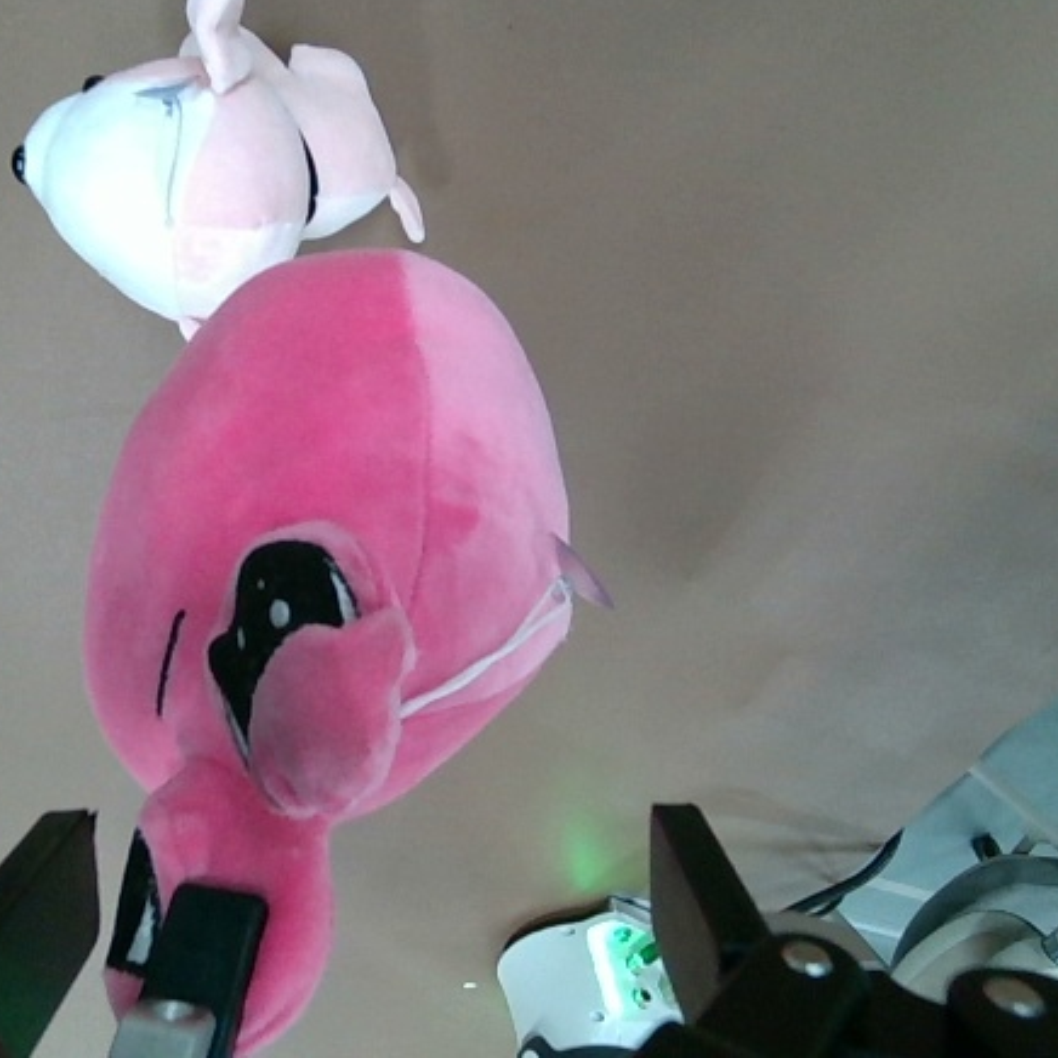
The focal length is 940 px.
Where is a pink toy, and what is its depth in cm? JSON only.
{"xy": [336, 571], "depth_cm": 17.0}
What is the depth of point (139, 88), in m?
0.34
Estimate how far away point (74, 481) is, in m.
0.62
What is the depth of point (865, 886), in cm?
89.4
